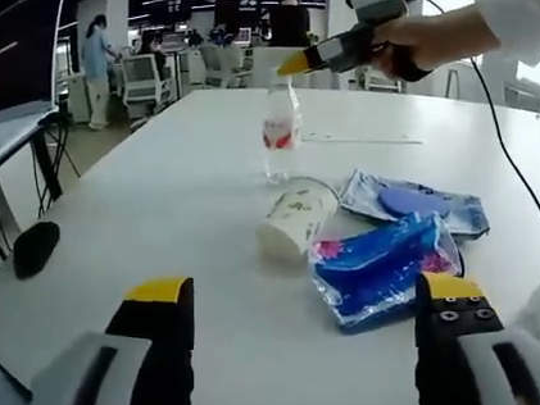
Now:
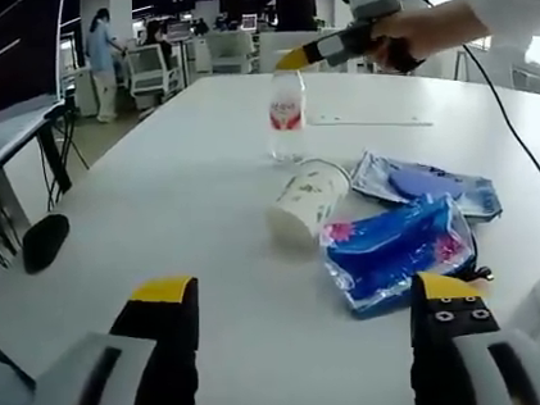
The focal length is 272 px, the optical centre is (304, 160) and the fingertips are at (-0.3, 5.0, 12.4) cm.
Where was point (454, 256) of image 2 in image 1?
[441, 274]
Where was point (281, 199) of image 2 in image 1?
[271, 216]
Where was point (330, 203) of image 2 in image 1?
[319, 220]
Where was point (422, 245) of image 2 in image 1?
[409, 263]
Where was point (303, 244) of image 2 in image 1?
[292, 261]
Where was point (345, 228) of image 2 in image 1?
[334, 246]
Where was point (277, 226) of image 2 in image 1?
[267, 243]
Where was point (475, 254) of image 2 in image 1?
[462, 271]
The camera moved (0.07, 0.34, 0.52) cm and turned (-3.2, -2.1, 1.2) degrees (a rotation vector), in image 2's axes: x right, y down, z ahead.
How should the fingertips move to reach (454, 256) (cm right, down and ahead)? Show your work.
In image 1: (441, 274)
Lens distortion: too large to triangulate
Depth by eye ~ 21.7 cm
Right of the camera ~ 14.2 cm
Down from the camera ~ 9.2 cm
From the fingertips = (right, down, depth) - fingertips = (14.2, 9.2, 21.7) - (-0.3, 5.0, 12.4) = (14.5, 4.2, 9.3) cm
Between the fingers? no
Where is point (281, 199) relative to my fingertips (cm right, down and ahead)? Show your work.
In image 1: (271, 216)
Lens distortion: small
Without the rotation = (271, 216) rotated by (3.2, 2.1, -1.2) degrees = (282, 201)
Disparity in y = 201 - 199 = 2 px, too small to triangulate
Depth by eye ~ 26.8 cm
Right of the camera = (x - centre x) * depth / focal length = (281 - 304) * 26.8 / 272 = -2.3 cm
Down from the camera = (y - centre y) * depth / focal length = (199 - 160) * 26.8 / 272 = 3.8 cm
From the fingertips = (right, down, depth) - fingertips = (-2.3, 3.8, 26.8) - (-0.3, 5.0, 12.4) = (-2.0, -1.2, 14.4) cm
Between the fingers? no
